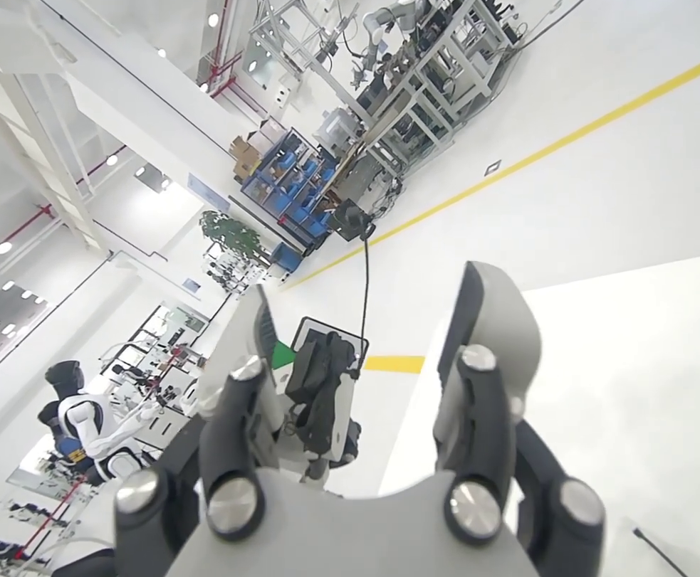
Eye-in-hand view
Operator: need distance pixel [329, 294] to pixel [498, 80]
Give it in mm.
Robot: The distance is about 3069 millimeters.
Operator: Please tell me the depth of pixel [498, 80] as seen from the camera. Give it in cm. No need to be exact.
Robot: Roughly 348 centimeters from the viewpoint.
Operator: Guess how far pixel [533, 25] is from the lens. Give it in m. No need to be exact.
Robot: Around 3.53 meters.
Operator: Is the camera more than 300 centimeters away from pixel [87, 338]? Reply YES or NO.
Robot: YES
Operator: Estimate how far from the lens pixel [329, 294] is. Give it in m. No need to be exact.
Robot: Looks like 3.55 meters.
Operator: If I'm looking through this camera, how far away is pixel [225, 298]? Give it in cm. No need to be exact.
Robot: That's 639 centimeters.
